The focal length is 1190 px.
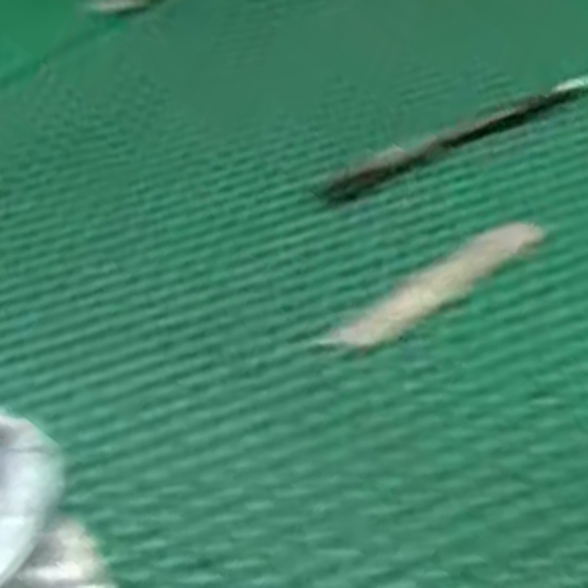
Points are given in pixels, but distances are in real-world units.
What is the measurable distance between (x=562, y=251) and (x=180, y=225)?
274 mm

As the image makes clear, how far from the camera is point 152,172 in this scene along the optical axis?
0.71 metres

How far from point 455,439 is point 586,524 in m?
0.06

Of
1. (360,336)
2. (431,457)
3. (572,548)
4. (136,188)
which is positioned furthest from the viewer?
(136,188)

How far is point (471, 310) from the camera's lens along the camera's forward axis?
458mm

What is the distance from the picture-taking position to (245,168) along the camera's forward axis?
28.11 inches

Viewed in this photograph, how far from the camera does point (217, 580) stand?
0.38m

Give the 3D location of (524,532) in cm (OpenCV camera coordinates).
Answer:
(7.2, 7.5, 37.3)

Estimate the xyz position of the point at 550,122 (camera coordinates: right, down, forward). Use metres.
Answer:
(0.123, -0.082, 0.558)

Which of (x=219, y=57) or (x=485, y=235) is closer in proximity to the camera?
(x=485, y=235)

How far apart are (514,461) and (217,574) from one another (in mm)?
105

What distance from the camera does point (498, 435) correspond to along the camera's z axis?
1.348 feet

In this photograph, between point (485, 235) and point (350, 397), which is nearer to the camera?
point (350, 397)

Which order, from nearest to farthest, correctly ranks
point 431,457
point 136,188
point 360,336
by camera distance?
point 431,457 → point 360,336 → point 136,188

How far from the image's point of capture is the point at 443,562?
0.37 metres

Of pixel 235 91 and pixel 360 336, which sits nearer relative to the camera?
pixel 360 336

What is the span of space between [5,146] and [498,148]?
30.4 centimetres

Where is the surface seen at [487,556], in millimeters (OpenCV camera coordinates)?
(60, 81, 370)

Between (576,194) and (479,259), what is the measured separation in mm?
67

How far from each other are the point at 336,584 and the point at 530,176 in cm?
23.1

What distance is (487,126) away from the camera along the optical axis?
21.98 inches

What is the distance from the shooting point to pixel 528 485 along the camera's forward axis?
1.277ft

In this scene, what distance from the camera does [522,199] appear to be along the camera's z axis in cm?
51.6
